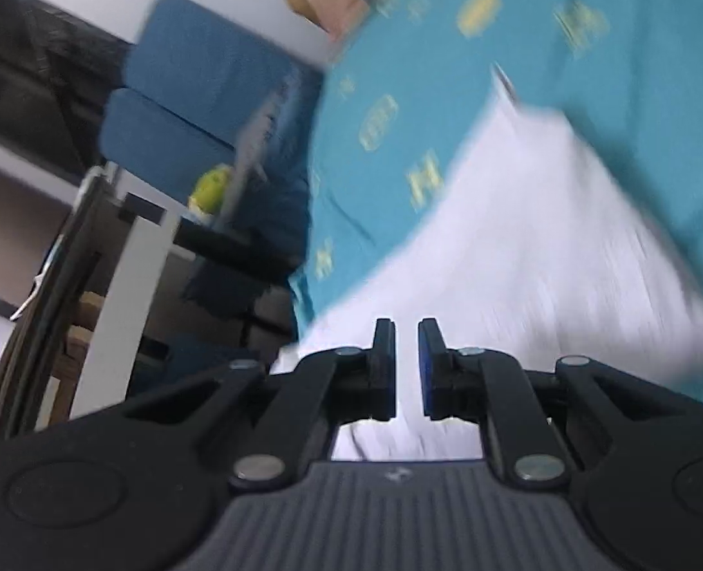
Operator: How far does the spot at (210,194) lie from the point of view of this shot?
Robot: 134.1 centimetres
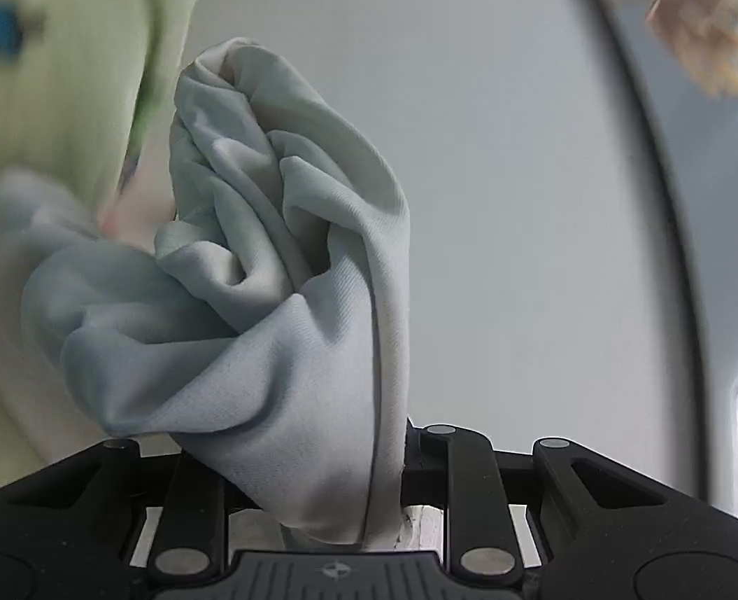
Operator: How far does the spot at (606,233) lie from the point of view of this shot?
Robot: 56.2 centimetres
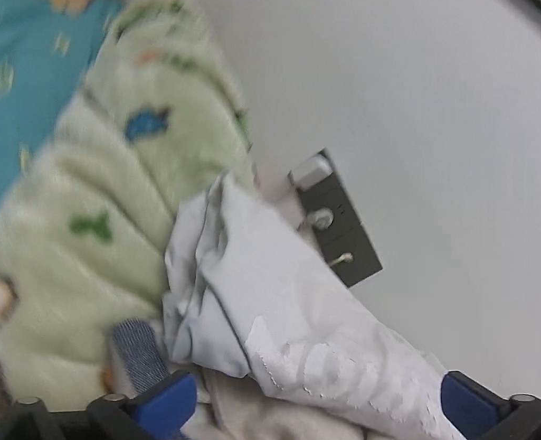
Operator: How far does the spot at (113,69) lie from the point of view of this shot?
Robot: 50.3 centimetres
